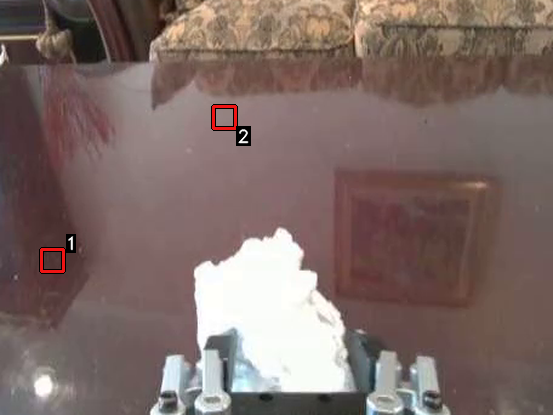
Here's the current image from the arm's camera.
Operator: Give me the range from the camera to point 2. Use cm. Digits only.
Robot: 49.3
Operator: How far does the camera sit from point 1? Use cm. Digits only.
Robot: 32.6
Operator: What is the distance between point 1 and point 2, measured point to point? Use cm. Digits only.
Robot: 24.0
